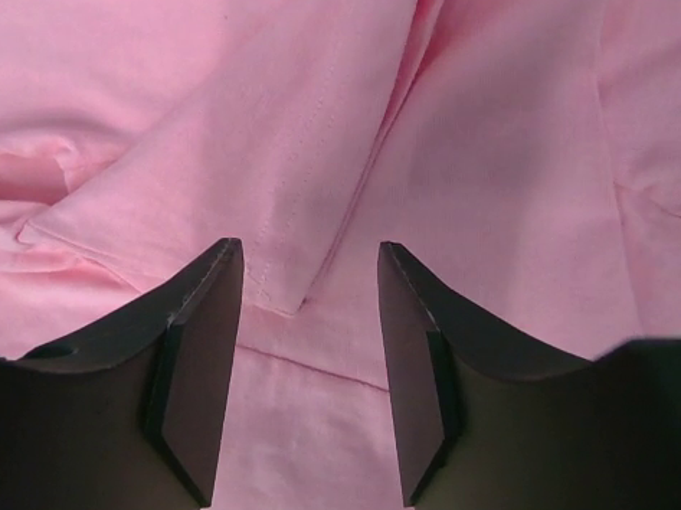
The pink cloth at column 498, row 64 closer than 200 mm to the fingertips? Write 1 for yes and 0 for no.
Answer:
1
